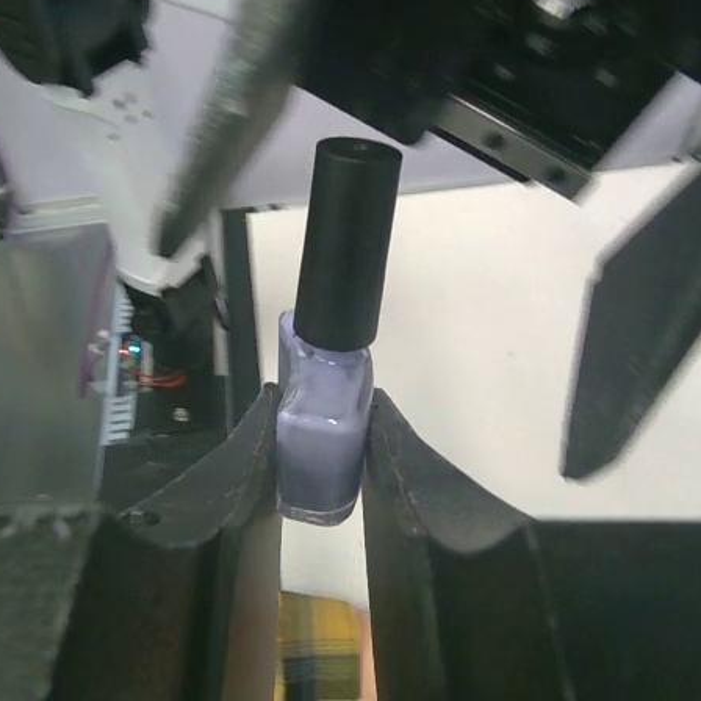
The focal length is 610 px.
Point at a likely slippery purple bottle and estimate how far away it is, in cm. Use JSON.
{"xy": [330, 329], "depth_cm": 10.9}
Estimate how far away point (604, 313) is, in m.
0.151
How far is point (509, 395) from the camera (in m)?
0.634
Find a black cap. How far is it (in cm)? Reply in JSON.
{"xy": [354, 183], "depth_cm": 10.0}
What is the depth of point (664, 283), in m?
0.132
